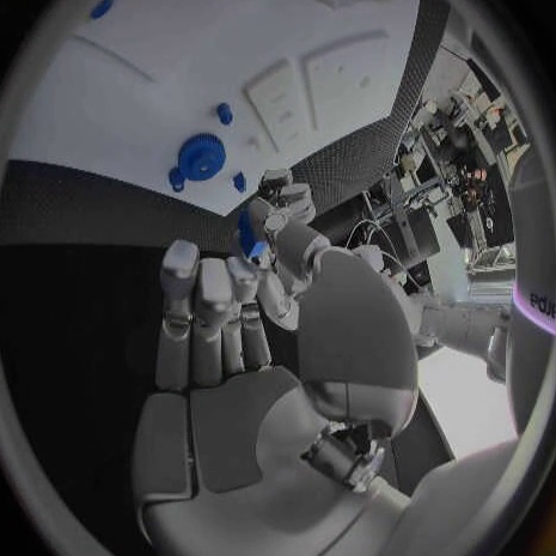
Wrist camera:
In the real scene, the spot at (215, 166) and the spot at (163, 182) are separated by 8 cm, point to point.
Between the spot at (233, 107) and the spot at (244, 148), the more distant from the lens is the spot at (244, 148).
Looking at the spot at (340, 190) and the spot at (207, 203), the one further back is the spot at (340, 190).
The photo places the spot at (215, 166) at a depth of 18 cm.
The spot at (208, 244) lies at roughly 43 cm from the camera.
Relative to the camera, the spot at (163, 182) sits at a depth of 17 cm.
